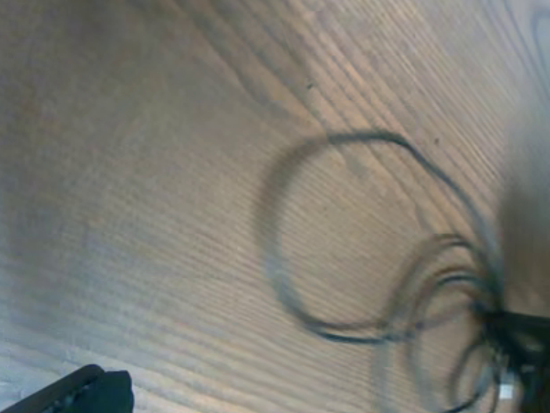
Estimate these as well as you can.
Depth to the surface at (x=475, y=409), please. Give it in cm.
41.8 cm

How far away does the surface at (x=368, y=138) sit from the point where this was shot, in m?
0.315 m

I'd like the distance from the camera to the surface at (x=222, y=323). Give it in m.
0.269 m

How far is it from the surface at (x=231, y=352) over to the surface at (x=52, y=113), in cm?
15.9 cm

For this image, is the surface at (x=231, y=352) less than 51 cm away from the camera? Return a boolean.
true

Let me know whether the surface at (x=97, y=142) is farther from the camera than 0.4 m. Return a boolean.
false

